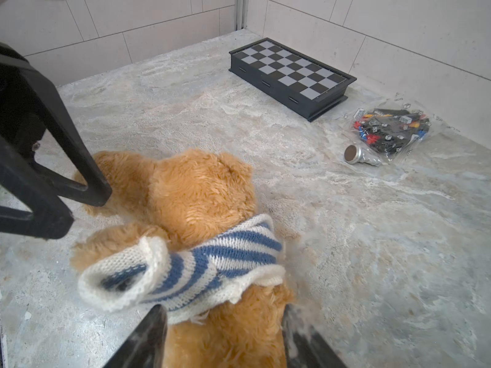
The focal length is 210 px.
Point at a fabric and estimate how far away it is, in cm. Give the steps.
Position in the image: (191, 280)
Edge pixels: (81, 295), (277, 257)
Span in pixels = √((277 − 81)² + (295 − 257)²) = 200 px
Actual span ≈ 12.1 cm
Depth = focal length × actual span / span in pixels = 210 × 12.1 / 200 = 12.7 cm
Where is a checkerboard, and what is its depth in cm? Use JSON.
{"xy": [307, 78], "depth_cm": 41.3}
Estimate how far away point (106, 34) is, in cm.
52.8
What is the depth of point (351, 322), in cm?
21.5
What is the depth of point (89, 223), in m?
0.281
